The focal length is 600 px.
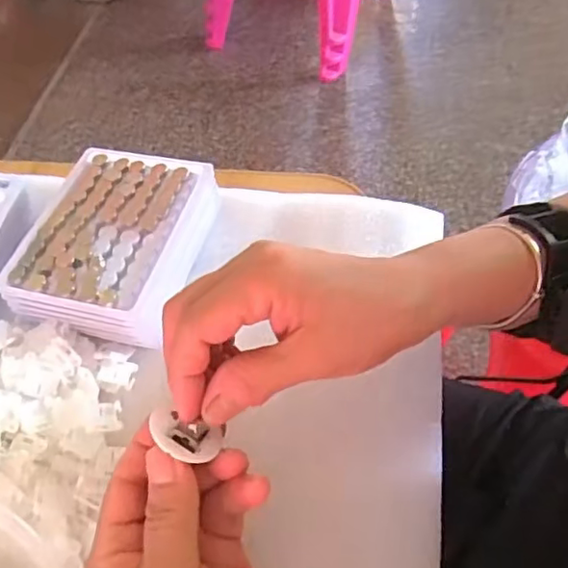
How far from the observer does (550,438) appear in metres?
0.451

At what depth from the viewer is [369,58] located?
180.8cm

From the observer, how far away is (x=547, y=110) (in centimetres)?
165.4

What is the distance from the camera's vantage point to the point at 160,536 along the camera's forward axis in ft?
0.760

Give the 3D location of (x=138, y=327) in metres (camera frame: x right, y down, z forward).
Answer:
(-0.085, 0.025, 0.345)

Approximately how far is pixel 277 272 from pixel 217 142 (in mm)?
1402

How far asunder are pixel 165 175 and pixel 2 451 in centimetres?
19.6

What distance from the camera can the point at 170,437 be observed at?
9.88 inches

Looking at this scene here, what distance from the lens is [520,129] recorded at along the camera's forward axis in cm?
160.9

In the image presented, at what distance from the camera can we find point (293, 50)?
1832 millimetres

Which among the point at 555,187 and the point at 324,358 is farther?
the point at 555,187

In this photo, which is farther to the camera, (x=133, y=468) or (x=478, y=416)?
(x=478, y=416)

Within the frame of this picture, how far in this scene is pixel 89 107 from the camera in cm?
172.1

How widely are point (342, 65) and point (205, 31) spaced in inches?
19.65

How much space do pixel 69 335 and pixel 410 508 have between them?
0.219 metres

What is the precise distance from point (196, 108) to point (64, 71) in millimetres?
516

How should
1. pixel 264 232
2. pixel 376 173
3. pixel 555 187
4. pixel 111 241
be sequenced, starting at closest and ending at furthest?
pixel 111 241 → pixel 264 232 → pixel 555 187 → pixel 376 173

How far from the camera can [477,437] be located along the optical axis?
1.538 ft

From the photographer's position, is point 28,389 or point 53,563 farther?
point 28,389

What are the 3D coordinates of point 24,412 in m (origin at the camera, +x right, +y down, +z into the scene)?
(-0.143, 0.071, 0.325)

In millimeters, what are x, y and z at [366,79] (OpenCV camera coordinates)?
(240, -598, 1764)

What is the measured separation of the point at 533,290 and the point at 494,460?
19.2 cm

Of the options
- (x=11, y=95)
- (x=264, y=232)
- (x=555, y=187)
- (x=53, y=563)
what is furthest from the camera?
(x=11, y=95)
